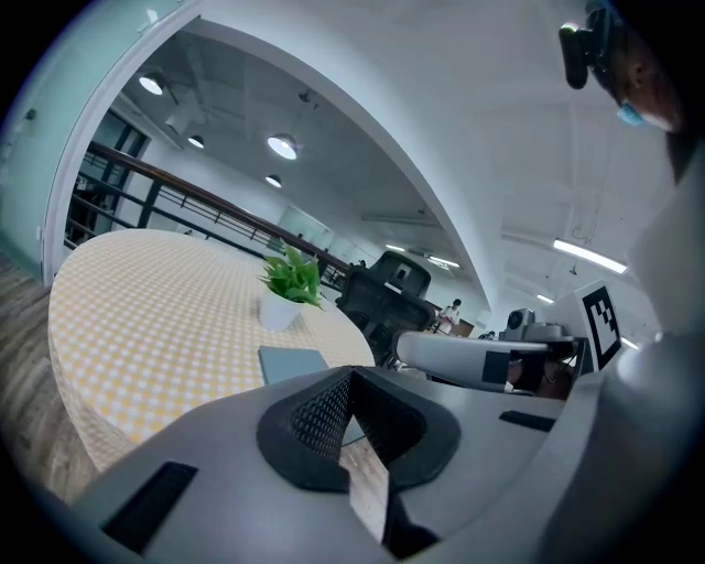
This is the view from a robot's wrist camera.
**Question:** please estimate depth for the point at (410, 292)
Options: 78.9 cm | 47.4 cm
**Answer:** 78.9 cm

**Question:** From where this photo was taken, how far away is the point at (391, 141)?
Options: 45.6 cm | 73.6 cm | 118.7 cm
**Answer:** 118.7 cm

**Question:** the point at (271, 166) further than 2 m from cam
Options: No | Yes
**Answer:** Yes

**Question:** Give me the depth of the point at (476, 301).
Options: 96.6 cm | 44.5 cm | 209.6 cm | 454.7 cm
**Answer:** 454.7 cm

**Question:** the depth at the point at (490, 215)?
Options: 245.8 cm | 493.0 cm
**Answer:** 245.8 cm

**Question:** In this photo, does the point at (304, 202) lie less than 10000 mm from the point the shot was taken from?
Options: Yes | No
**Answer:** Yes

